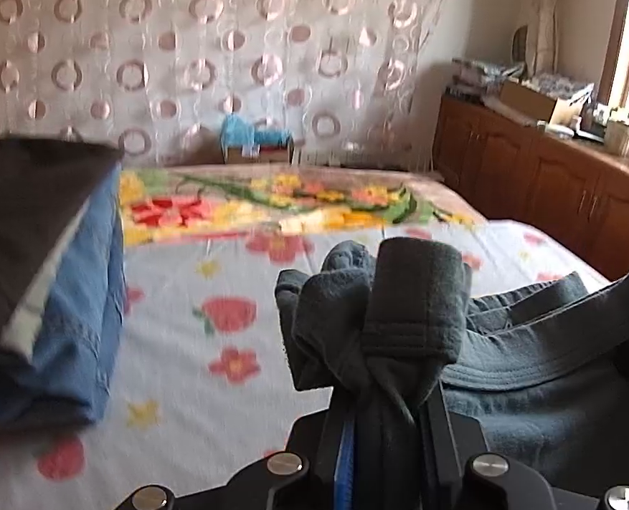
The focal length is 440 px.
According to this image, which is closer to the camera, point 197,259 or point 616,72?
point 197,259

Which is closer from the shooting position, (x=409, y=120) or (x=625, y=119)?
(x=625, y=119)

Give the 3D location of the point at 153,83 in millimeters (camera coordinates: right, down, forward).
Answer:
(-742, -763, 1803)

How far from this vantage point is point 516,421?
0.435ft

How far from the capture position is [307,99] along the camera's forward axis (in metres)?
2.031

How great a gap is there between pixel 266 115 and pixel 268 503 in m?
2.089

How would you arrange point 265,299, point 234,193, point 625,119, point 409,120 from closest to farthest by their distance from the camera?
point 265,299 → point 234,193 → point 625,119 → point 409,120

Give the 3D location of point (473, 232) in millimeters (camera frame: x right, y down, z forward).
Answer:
(196, -29, 526)

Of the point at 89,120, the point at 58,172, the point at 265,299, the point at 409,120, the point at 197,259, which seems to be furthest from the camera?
the point at 409,120

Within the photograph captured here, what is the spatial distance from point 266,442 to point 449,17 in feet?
7.524

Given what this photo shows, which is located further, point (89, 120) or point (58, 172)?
point (89, 120)

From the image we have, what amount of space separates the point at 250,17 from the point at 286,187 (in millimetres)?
980

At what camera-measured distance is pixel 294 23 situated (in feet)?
6.034

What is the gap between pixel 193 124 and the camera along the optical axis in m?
1.950

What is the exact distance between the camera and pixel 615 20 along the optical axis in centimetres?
146.0

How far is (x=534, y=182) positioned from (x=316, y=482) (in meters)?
1.824

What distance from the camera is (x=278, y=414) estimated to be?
0.266 m

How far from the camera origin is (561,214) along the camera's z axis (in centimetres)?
151.2

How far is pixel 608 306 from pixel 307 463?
156 mm

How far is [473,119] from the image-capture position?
6.460 ft

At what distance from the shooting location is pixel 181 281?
0.384 m

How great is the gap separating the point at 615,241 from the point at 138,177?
1587 mm

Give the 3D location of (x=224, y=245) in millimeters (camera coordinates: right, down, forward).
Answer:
(-92, -10, 445)
